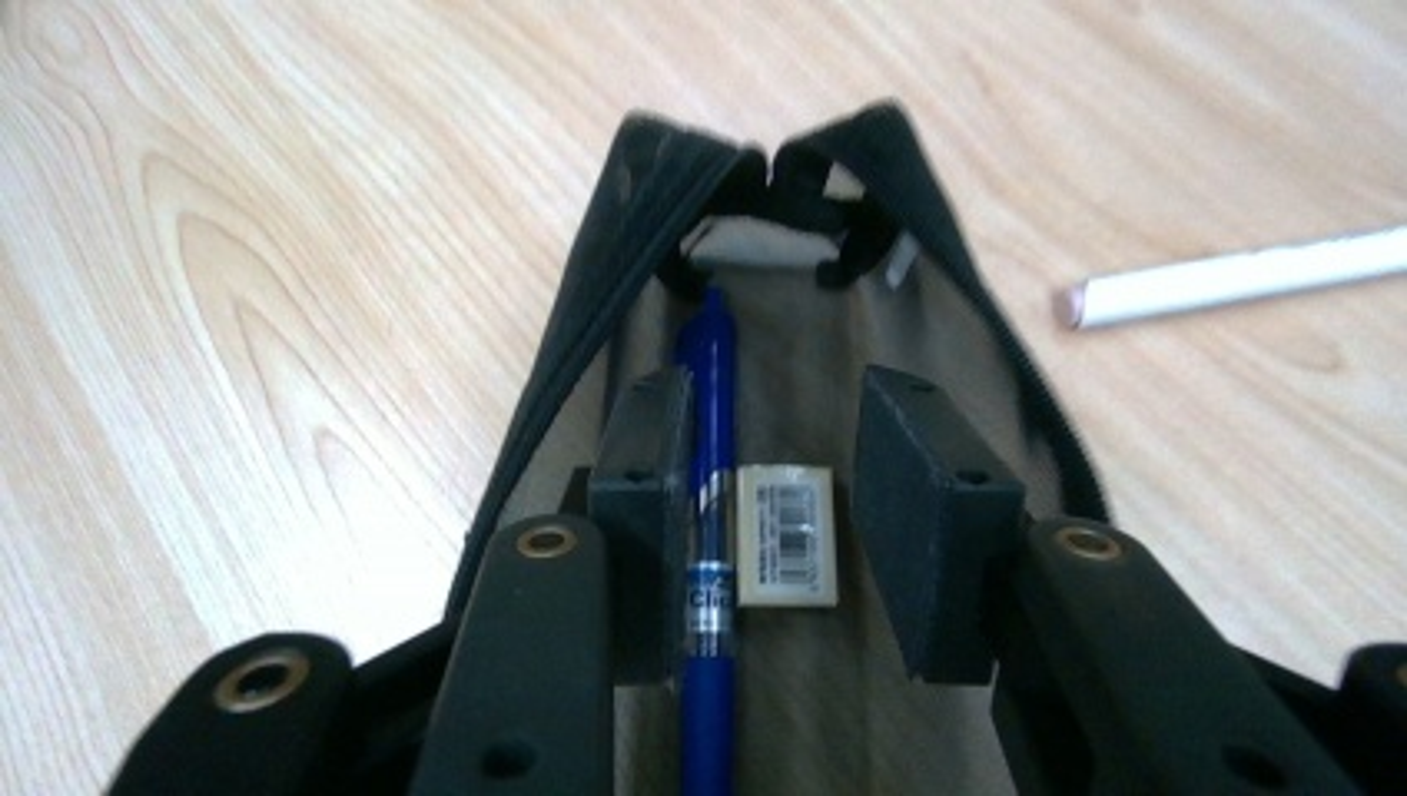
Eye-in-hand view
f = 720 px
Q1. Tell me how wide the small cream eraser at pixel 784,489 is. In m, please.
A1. 0.022 m.

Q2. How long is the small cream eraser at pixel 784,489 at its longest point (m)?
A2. 0.032 m.

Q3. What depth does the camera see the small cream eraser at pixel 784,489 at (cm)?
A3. 17.0 cm.

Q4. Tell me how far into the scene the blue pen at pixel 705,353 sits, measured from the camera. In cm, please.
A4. 18.8 cm.

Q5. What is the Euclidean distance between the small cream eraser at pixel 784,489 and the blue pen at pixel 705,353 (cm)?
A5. 4.2 cm.

